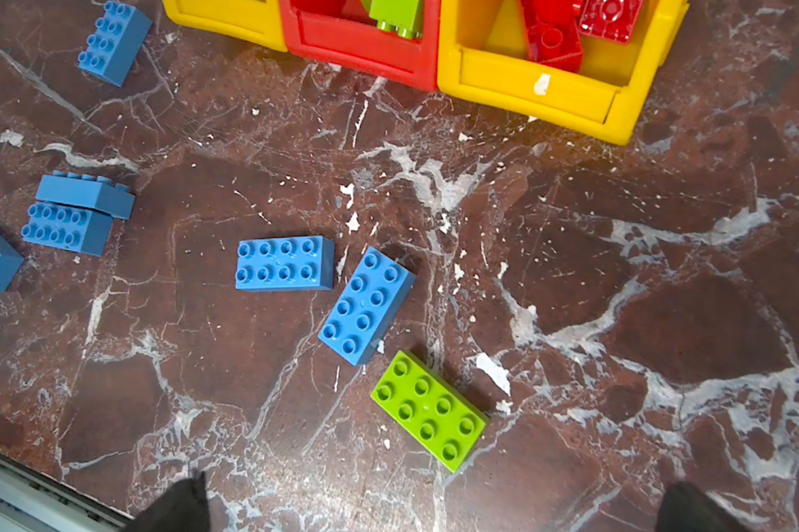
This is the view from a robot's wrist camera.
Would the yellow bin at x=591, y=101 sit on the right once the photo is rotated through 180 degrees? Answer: no
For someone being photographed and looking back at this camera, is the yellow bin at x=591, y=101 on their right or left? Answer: left
